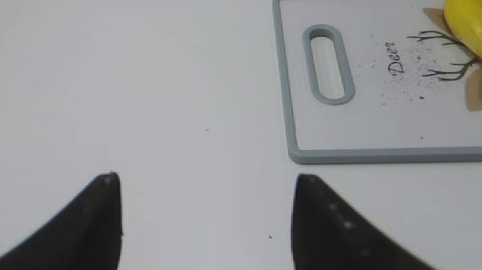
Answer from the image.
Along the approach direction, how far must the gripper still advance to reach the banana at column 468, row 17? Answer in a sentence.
Depth-wise, along the approach, the banana at column 468, row 17 lies in front of the fingers by 33.8 cm.
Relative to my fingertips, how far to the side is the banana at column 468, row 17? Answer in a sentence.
Compared with the fingertips, the banana at column 468, row 17 sits off to the side by 25.6 cm right.
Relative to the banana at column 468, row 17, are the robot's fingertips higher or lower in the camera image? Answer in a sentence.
In the camera image, the robot's fingertips appear lower than the banana at column 468, row 17.
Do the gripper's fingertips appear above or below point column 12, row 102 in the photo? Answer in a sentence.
In the photo, the gripper's fingertips are below point column 12, row 102.
